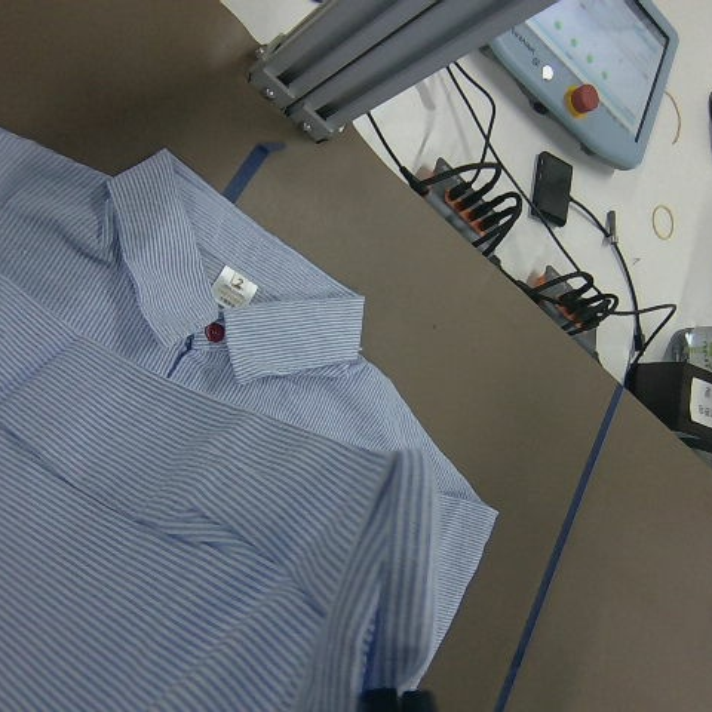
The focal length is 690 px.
Quick one: the dark red button at (212, 333) or the white label at (708, 399), which is farther out from the camera?
=> The white label.
Depth estimate for the shirt at (123, 252), please. Report lengths in centimetres. A rough figure will do.
=> 40 centimeters.
